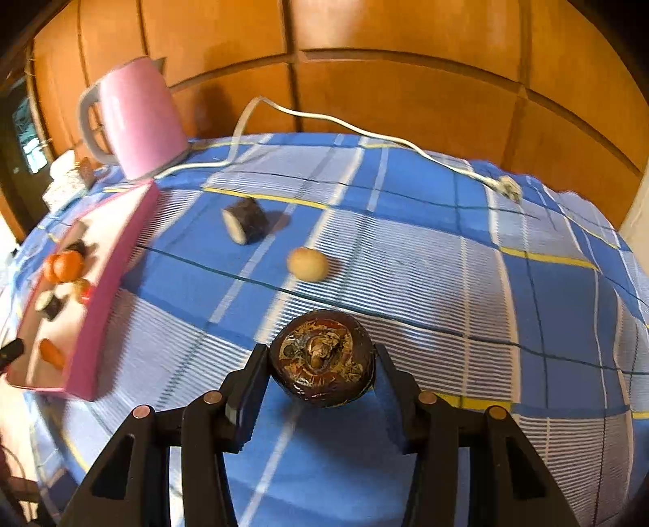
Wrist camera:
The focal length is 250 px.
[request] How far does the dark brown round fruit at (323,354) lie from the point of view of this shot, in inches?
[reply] 3.7 in.
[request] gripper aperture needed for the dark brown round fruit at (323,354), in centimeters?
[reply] 4.4 cm.
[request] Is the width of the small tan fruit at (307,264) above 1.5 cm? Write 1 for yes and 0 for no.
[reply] 1
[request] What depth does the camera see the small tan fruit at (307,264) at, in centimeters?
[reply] 16.8 cm.
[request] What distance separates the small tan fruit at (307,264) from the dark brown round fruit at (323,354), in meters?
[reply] 0.084 m.
